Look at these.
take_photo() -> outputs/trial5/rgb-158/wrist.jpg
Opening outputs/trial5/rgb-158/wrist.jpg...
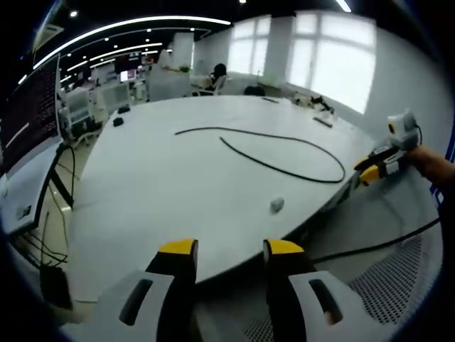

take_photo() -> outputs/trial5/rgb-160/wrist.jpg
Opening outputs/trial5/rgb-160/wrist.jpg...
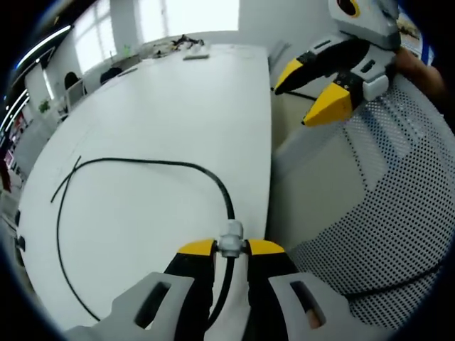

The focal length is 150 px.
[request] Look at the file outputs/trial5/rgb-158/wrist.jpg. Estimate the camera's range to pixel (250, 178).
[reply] 15 in
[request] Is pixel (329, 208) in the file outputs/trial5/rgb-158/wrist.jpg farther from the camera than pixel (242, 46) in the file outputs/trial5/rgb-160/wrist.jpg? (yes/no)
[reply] No
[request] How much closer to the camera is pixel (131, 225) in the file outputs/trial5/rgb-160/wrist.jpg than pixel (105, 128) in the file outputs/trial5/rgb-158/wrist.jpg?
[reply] 15 in
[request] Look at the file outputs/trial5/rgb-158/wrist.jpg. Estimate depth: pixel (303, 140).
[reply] 25 in
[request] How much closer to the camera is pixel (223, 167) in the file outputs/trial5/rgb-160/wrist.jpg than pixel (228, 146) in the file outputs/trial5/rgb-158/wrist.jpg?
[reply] 10 in
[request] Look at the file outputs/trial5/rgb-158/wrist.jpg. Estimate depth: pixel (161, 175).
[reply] 14 in
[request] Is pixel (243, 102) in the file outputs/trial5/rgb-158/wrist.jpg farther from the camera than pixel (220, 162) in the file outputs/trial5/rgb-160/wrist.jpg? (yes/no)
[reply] Yes
